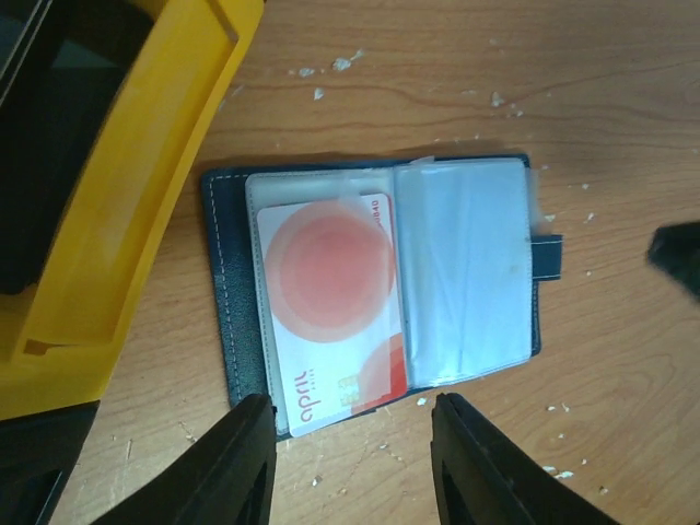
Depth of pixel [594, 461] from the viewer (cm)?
26.0 cm or so.
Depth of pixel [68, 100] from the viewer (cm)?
12.1 cm or so.
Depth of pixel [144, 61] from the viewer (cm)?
9.7 cm or so.
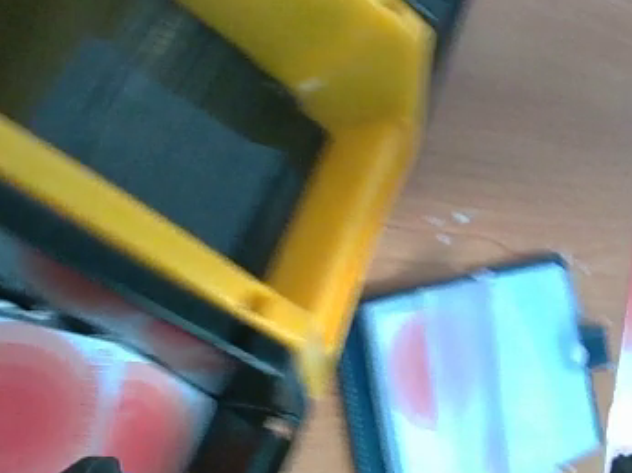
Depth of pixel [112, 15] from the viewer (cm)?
24.5 cm or so.
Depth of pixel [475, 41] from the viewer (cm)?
37.7 cm or so.
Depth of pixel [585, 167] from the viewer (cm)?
41.4 cm or so.
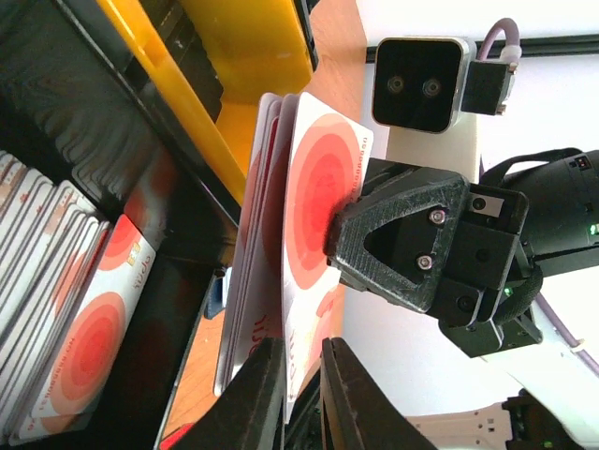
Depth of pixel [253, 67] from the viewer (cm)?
23.1 cm or so.
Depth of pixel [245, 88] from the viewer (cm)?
24.5 cm or so.
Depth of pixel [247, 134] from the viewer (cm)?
24.7 cm or so.
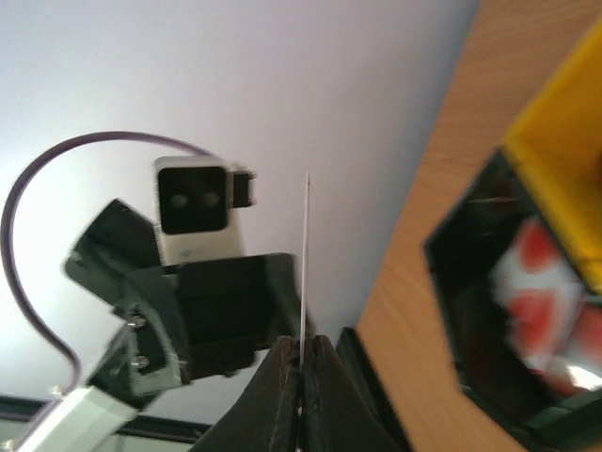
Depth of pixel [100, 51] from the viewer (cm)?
54.0 cm or so.
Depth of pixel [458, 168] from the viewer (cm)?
46.6 cm or so.
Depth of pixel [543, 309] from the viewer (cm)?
26.9 cm or so.
